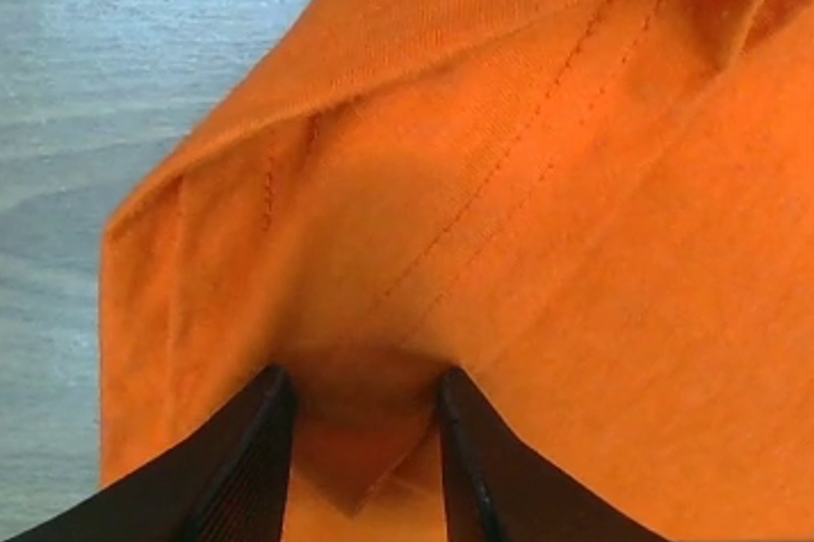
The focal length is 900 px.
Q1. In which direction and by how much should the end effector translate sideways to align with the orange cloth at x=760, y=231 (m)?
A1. 0.063 to the right

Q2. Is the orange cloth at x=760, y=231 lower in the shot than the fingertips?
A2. no

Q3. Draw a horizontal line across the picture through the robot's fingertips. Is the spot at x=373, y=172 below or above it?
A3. above

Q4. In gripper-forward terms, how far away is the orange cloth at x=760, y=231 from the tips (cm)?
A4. 1.4

